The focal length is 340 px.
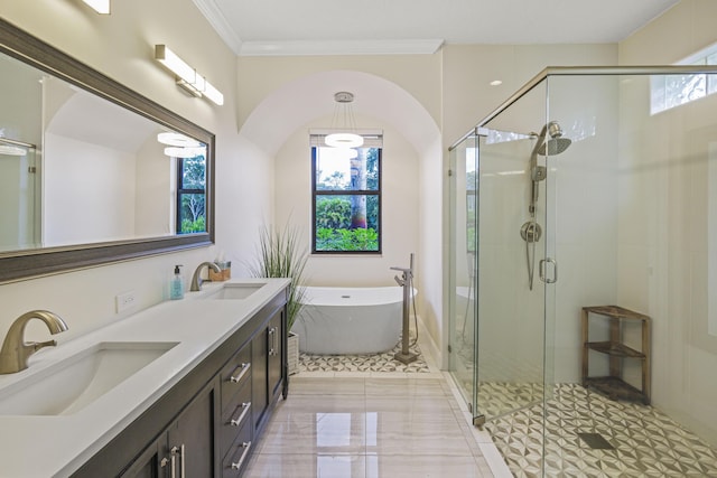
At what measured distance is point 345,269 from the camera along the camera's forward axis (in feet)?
13.5

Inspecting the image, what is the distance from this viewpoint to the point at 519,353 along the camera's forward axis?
2.38m

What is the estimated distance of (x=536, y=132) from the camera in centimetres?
237

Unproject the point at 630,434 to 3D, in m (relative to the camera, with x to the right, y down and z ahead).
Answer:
(1.64, 1.18, 2.08)

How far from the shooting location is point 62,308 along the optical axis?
1249 mm

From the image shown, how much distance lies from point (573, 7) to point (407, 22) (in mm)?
1138

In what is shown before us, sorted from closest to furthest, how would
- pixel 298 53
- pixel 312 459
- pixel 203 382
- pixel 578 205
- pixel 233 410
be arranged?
pixel 203 382, pixel 233 410, pixel 312 459, pixel 578 205, pixel 298 53

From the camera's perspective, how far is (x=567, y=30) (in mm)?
2699

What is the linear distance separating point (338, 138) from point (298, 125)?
35.3 inches

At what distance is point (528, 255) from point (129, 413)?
2233 mm

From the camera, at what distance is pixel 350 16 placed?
248cm

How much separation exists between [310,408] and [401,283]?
1.34 meters

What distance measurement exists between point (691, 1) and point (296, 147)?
347 centimetres

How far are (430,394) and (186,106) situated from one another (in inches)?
102

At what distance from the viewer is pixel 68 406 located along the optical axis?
1079mm

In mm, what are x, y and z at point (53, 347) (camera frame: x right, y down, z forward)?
(-1049, 373, 1185)

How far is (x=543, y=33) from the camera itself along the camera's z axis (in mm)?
2732

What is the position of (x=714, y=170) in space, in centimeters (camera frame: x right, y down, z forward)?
(204, -39, 198)

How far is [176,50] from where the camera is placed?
2.02m

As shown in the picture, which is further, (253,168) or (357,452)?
(253,168)

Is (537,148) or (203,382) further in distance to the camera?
(537,148)

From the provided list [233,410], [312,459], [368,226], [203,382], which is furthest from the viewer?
[368,226]

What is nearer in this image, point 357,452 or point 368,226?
point 357,452
